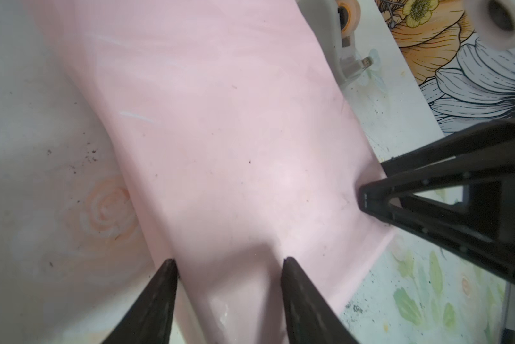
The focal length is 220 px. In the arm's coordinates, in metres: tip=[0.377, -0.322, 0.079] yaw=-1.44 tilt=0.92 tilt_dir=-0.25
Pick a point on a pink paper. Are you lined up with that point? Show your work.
Pink paper: at (188, 49)
Where the gripper would land if it went straight down: (229, 274)
Offset right in the picture ≈ -0.030 m
Offset up in the picture ≈ 0.089 m
Picture right, in the arm's axes = (cos(yaw), sin(yaw)) = (cos(-1.44), sin(-1.44)) = (0.130, -0.991)
Picture up, in the arm's axes = (-sin(yaw), cos(yaw)) = (0.991, 0.130)
Move = offset right × picture right + offset up × picture up = -0.030 × (0.130, -0.991) + 0.089 × (0.991, 0.130) = (0.084, 0.041) m
Target = tip + move = (0.377, -0.322) + (0.084, 0.041) = (0.461, -0.281) m
Length of the move = √(0.084² + 0.041²) = 0.093 m
Lined up (within 0.02 m)? 0.093 ≥ 0.02, so no
